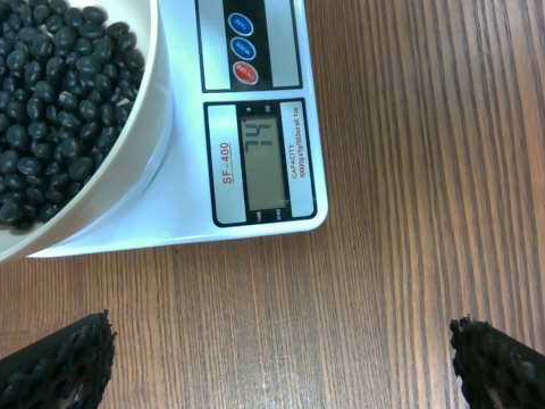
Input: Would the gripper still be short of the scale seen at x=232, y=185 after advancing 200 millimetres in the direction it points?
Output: No.
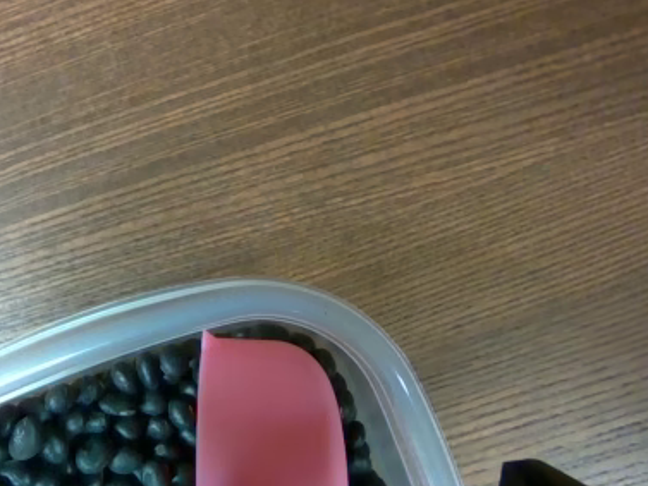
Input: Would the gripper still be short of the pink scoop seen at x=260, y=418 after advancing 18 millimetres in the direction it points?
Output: Yes.
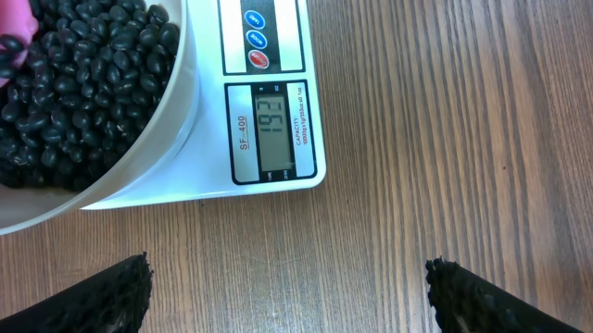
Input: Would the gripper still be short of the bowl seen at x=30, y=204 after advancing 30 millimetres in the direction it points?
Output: Yes.
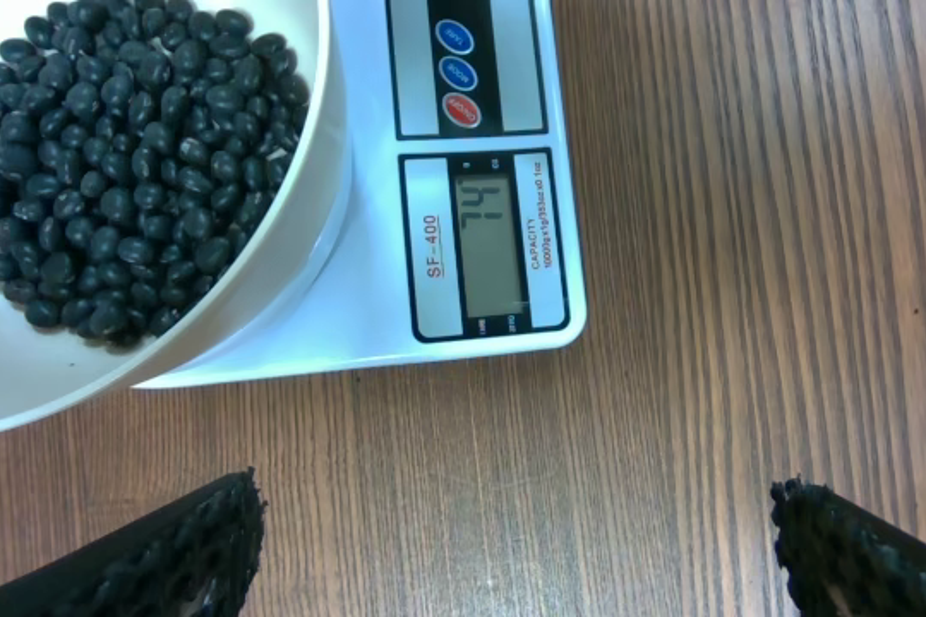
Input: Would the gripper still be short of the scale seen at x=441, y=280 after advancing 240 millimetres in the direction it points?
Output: No.
